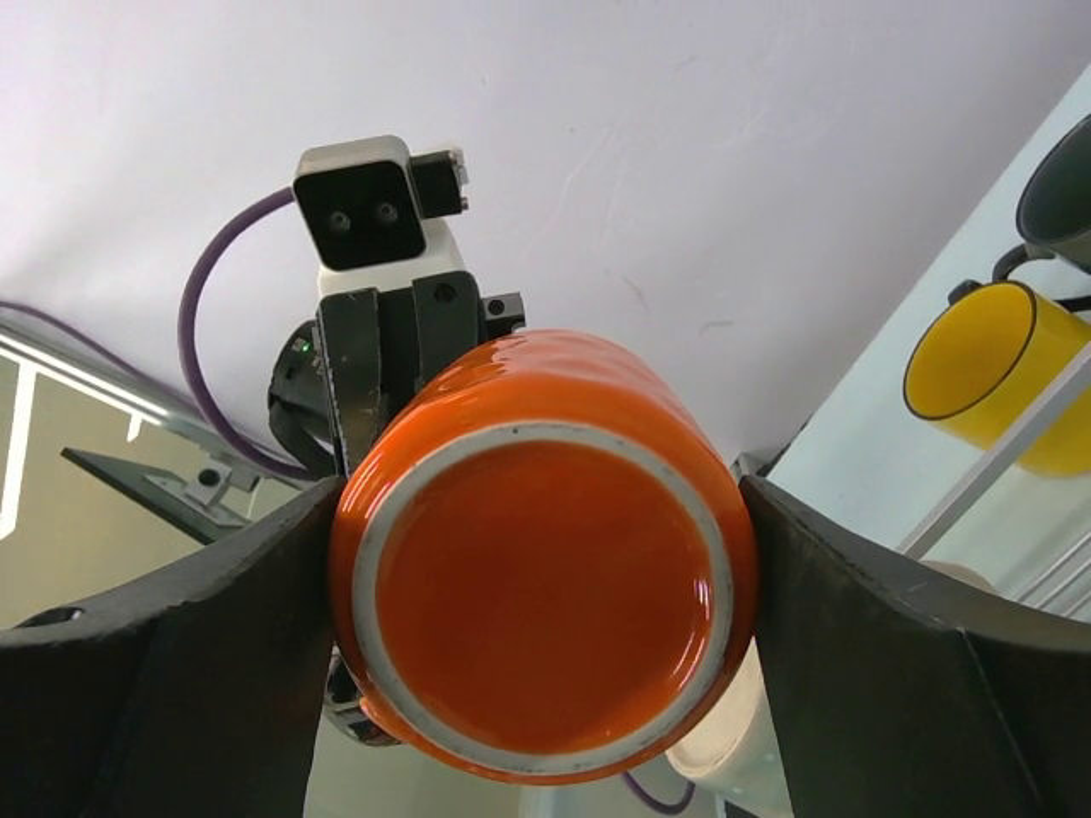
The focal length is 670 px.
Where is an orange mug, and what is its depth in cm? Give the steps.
Location: (542, 558)
Endpoints: (386, 728), (693, 422)
Size in pixels = sqrt((693 - 386)**2 + (728 - 422)**2) = 433 px
Physical size ~ 7.9 cm
Distance = focal length * physical size / size in pixels = 670 * 7.9 / 433 = 12.2 cm
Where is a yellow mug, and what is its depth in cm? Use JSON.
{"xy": [1001, 341], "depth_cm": 36.3}
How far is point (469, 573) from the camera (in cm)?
11.6
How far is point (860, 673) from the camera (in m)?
0.087
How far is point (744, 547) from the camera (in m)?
0.117
